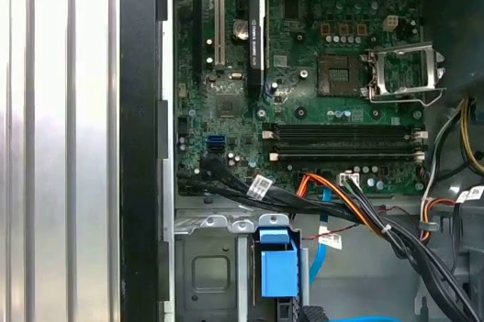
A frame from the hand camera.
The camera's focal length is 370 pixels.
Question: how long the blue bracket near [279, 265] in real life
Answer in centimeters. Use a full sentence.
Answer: The estimate for the length of the blue bracket near [279, 265] is 3.9 centimeters.

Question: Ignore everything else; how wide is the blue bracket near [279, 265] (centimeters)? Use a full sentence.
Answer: To fit around the blue bracket near [279, 265], the fingers should spread 2.1 centimeters.

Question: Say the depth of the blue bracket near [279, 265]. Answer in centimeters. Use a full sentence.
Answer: The blue bracket near [279, 265] lies at roughly 20.9 centimeters from the camera.

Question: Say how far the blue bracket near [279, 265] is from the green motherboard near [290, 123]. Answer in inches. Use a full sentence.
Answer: The segment joining the blue bracket near [279, 265] and the green motherboard near [290, 123] has a length of 7.1 inches.

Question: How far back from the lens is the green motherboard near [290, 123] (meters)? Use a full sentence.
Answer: Relative to the camera, the green motherboard near [290, 123] sits at a depth of 0.354 meters.

